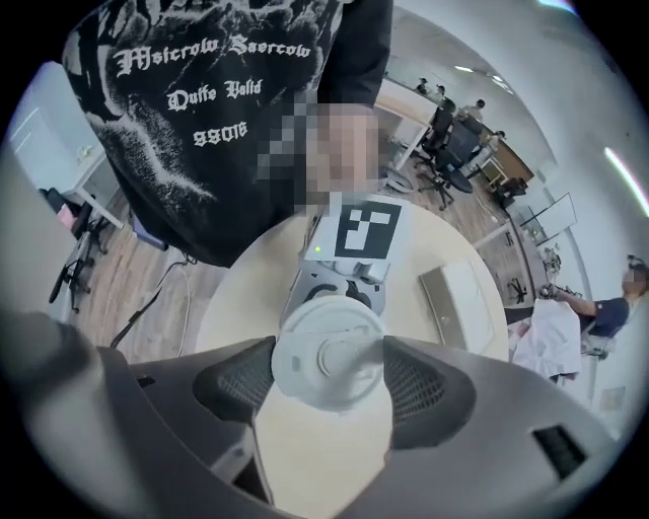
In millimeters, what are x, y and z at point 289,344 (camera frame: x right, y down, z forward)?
(-25, 54, 91)

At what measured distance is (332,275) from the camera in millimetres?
177

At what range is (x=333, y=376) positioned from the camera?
89mm

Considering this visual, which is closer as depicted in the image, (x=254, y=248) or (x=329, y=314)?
(x=329, y=314)

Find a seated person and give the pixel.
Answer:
[597, 314]

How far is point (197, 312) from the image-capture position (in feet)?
2.79

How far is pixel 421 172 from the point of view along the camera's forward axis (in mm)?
1919

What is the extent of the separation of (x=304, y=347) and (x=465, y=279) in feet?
1.36

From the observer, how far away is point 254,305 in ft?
0.89

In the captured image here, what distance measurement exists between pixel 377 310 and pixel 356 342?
0.11m

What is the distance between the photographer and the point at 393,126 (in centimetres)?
169.1

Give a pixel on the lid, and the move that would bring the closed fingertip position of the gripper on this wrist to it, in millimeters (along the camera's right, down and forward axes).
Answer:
(332,355), offset (10, 9, -14)

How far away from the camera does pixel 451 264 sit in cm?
30.7

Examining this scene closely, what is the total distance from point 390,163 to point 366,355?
2.41 meters

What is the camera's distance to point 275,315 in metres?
0.27

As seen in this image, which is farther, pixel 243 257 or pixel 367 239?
pixel 243 257

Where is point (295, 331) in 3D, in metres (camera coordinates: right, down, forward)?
(-0.021, 0.046, 0.093)

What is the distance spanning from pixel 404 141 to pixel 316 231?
2726mm

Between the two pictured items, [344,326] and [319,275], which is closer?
[344,326]
